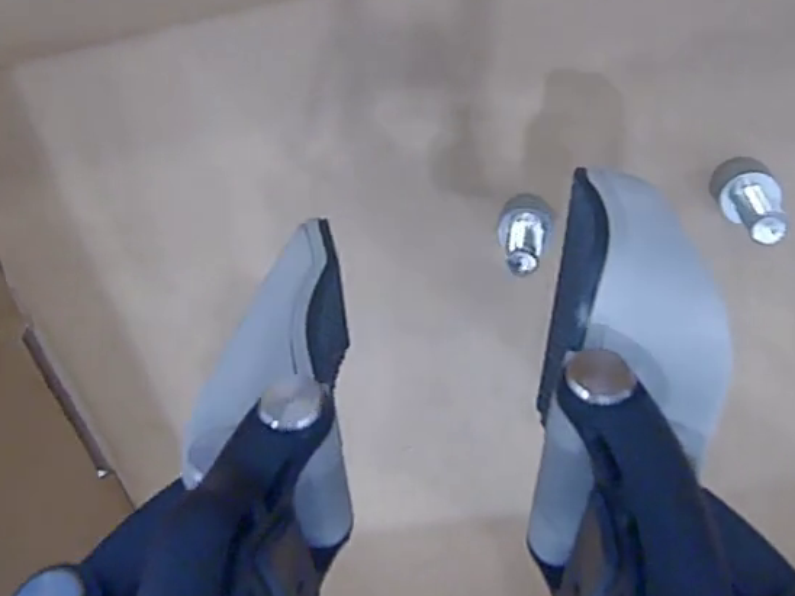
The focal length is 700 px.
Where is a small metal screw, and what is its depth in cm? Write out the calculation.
Location: (744, 186)
Endpoints: (731, 160), (775, 243)
Apparent span = √((775 − 731)² + (243 − 160)²) = 94 px
Actual span ≈ 2.0 cm
Distance from the camera = focal length × actual span / apparent span = 700 × 2.0 / 94 = 14.9 cm
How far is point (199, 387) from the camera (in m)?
0.194
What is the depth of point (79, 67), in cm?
15.8
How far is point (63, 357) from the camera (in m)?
0.198
